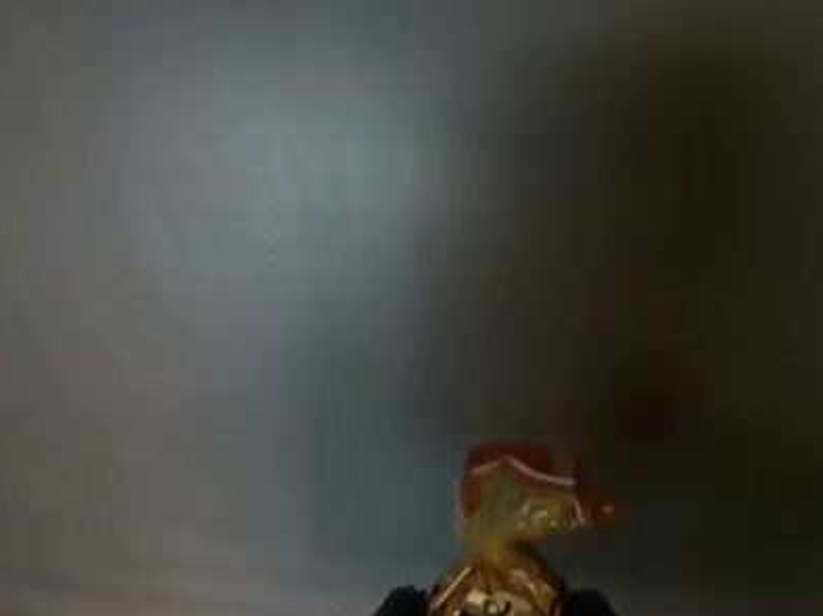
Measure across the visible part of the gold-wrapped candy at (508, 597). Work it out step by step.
Physical span: about 1.5 cm
Edge pixels: (440, 581), (559, 610)
Span in the image = sqrt((559 - 440)^2 + (610 - 581)^2) = 122 px
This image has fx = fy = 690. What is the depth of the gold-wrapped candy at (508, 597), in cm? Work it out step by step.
Distance from the camera = focal length * physical span / span in the image = 690 * 1.5 / 122 = 8.5 cm
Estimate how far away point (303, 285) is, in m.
0.114
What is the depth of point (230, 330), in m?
0.117
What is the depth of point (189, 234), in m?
0.112
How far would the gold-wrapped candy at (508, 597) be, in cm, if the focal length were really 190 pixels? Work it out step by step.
Distance from the camera = focal length * physical span / span in the image = 190 * 1.5 / 122 = 2.3 cm
